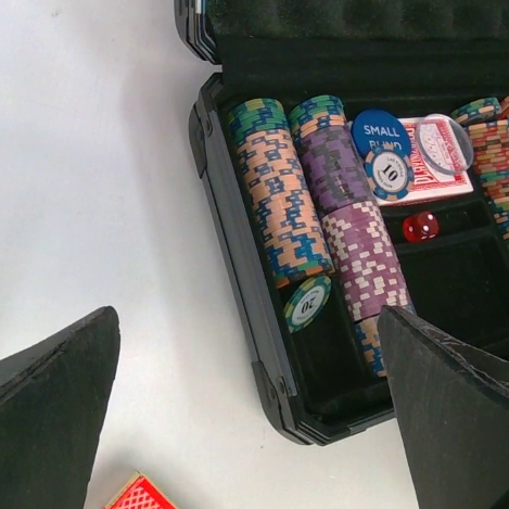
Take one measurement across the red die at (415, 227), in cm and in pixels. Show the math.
True span ~ 2.5 cm
Endpoints: (403, 231), (438, 222)
Span in pixels = sqrt((438 - 403)**2 + (231 - 222)**2) = 36 px
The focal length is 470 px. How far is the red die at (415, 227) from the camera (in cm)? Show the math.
Depth = focal length * true span / span in pixels = 470 * 2.5 / 36 = 32.6 cm
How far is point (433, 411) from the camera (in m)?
0.11
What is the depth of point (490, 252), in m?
0.35
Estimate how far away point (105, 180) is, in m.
0.28
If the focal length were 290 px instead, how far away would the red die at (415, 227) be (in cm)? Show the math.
Depth = focal length * true span / span in pixels = 290 * 2.5 / 36 = 20.1 cm
